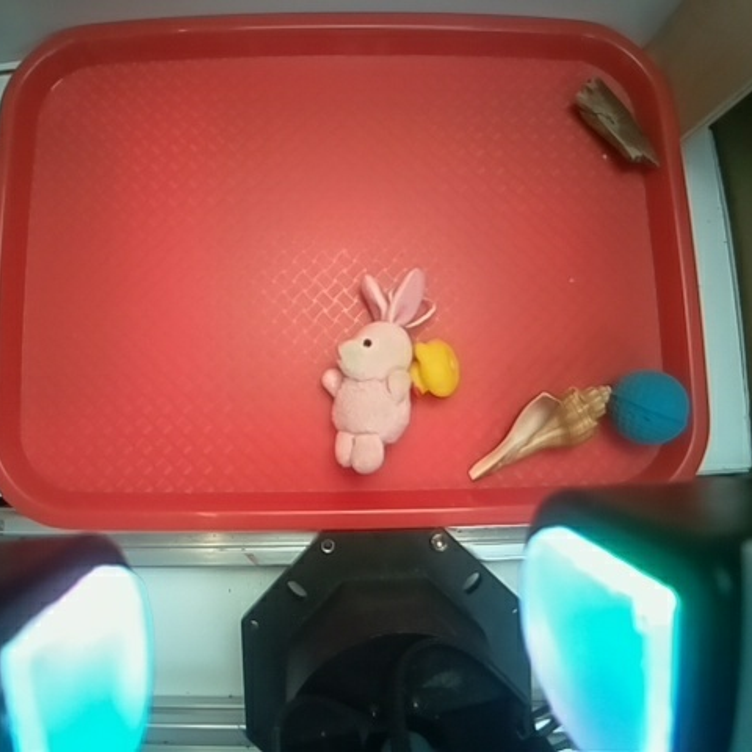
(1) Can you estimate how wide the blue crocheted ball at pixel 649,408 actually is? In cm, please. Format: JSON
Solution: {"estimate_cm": 4.5}
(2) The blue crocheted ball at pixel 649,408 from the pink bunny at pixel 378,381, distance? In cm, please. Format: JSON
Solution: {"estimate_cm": 15.8}
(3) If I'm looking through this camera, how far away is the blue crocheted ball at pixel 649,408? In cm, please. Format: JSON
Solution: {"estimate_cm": 29.3}
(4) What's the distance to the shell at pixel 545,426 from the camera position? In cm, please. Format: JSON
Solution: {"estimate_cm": 30.4}
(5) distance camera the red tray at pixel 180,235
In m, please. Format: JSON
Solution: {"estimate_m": 0.327}
